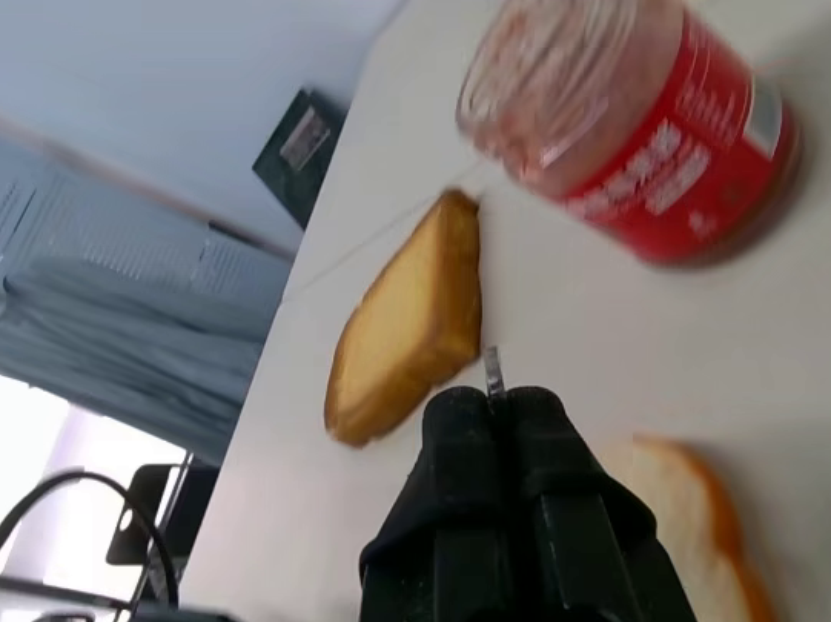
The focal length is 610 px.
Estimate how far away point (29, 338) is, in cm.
127.6
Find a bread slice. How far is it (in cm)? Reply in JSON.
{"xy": [410, 335], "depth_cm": 29.0}
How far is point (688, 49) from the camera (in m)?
0.139
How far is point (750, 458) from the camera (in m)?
0.144
